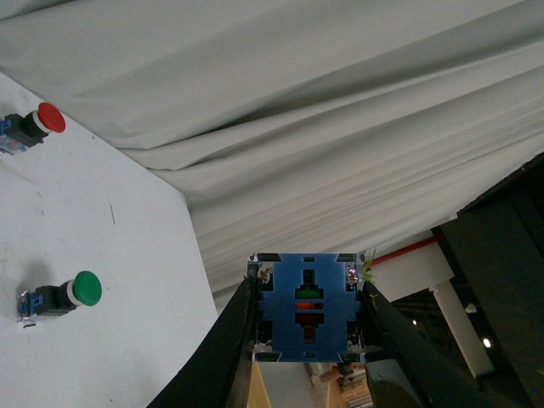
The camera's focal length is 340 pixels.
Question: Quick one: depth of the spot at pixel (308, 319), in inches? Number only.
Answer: 3.6

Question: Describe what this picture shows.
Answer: A gripper holds a blue and black component near a white table where a red-capped and a green-capped push button lie, with a pale grey curtain hanging behind.

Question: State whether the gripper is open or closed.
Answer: Closed around an object

